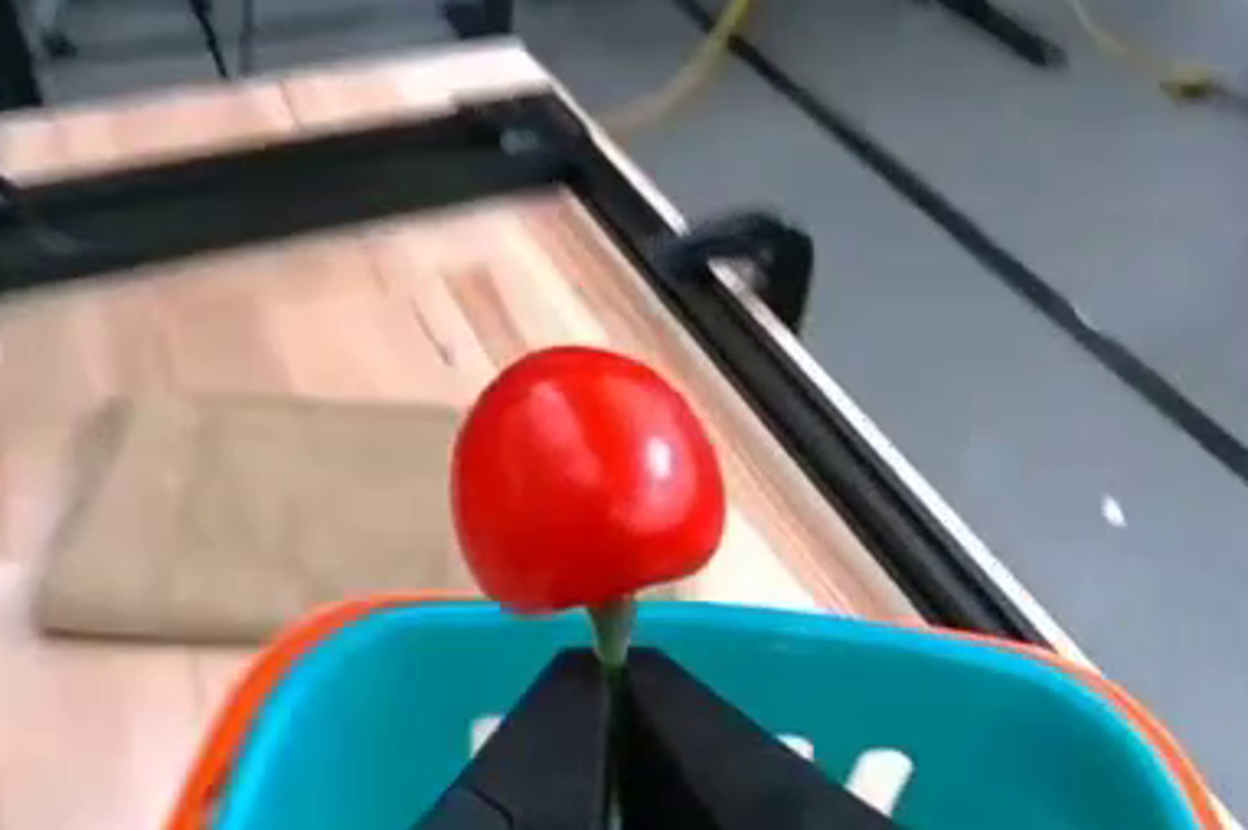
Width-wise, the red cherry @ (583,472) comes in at 3 centimetres.
